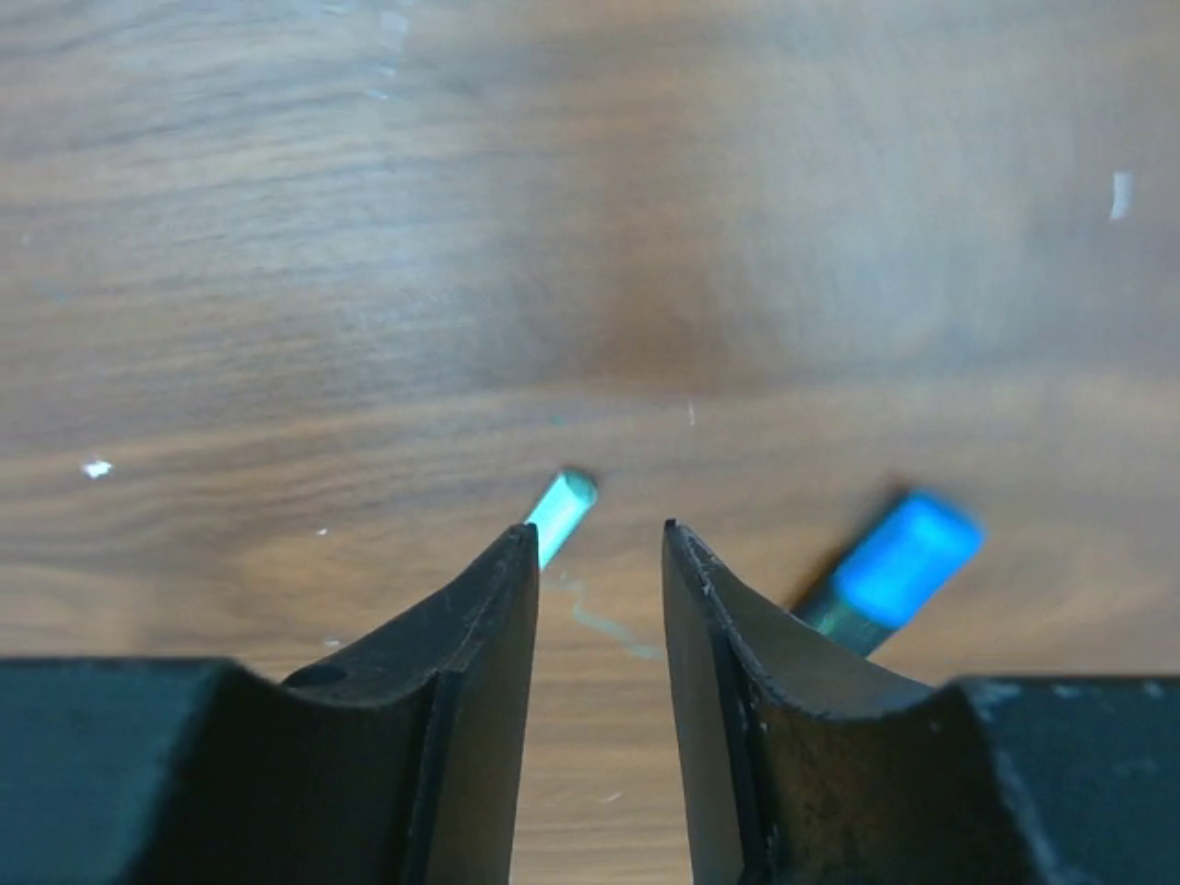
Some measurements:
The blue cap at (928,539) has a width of 1 in.
